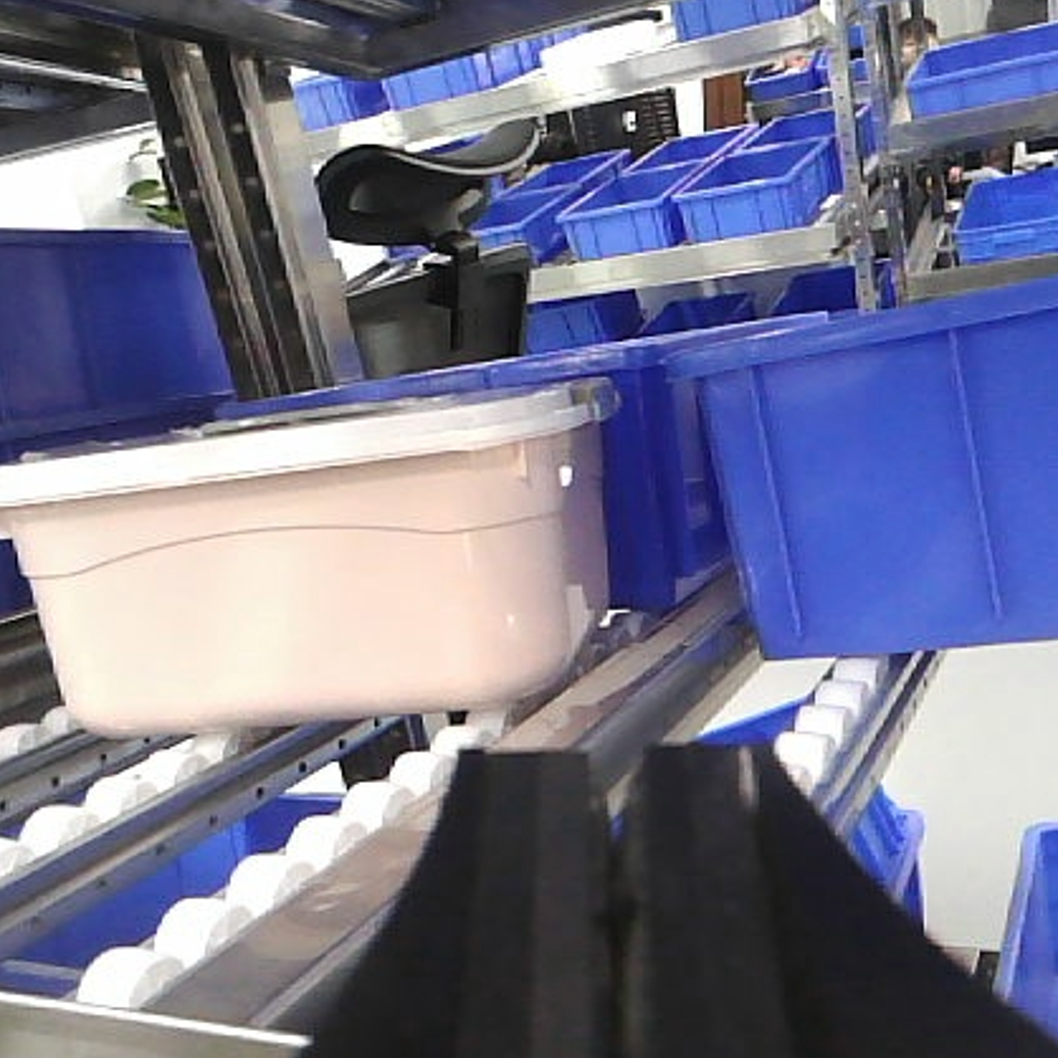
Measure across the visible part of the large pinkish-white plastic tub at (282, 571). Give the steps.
True span ~ 29.0 cm
Opposite edges: (37, 598), (603, 537)
Span in pixels = sqrt((603 - 37)**2 + (598 - 537)**2) = 569 px
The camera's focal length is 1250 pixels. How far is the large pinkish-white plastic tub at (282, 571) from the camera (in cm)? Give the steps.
Distance from the camera = focal length * true span / span in pixels = 1250 * 29.0 / 569 = 63.7 cm
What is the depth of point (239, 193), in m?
0.984
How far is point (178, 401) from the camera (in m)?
1.277
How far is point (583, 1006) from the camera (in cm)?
8.2
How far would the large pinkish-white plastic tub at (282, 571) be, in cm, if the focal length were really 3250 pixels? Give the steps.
Distance from the camera = focal length * true span / span in pixels = 3250 * 29.0 / 569 = 165.6 cm
